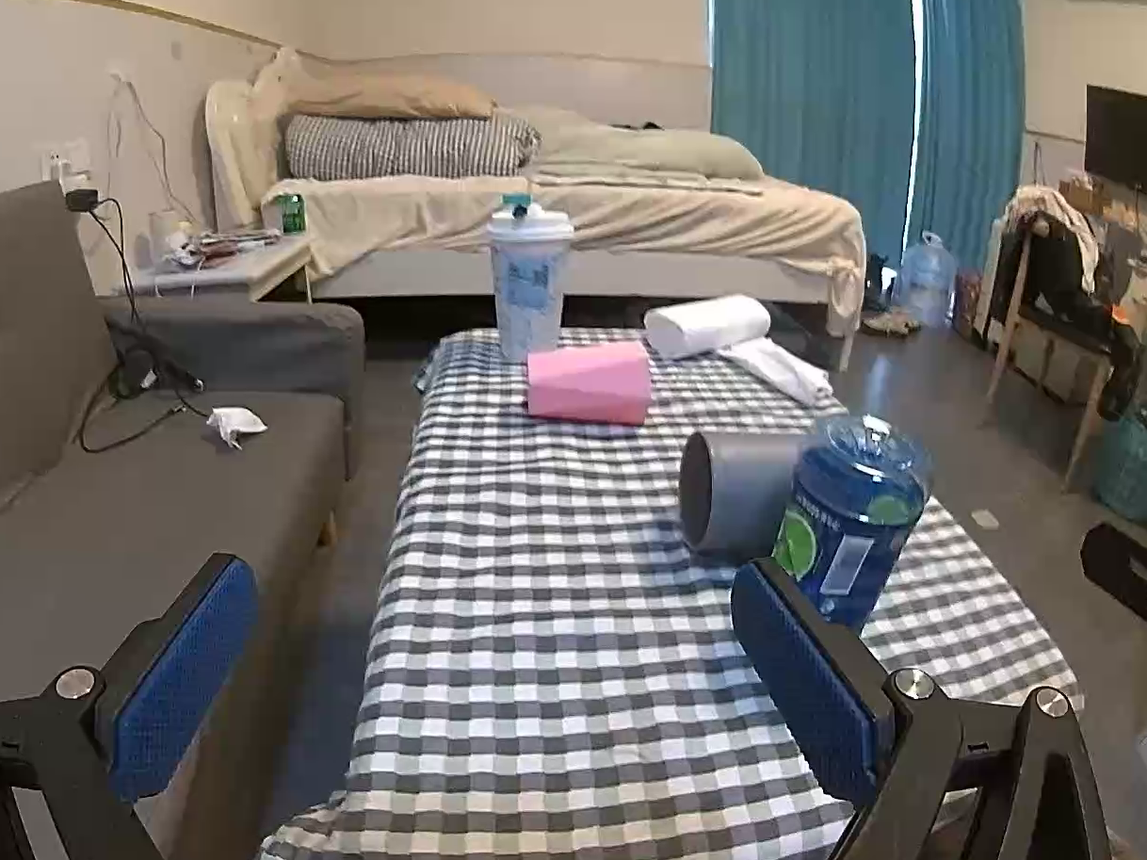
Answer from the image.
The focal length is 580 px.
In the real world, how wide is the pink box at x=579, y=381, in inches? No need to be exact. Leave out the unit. 2
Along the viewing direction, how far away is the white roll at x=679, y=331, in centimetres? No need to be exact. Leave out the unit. 57
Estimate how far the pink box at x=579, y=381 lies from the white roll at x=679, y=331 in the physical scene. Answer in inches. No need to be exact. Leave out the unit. 7
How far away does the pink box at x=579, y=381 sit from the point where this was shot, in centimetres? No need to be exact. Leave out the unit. 45
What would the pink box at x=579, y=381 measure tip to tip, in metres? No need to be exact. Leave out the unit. 0.10
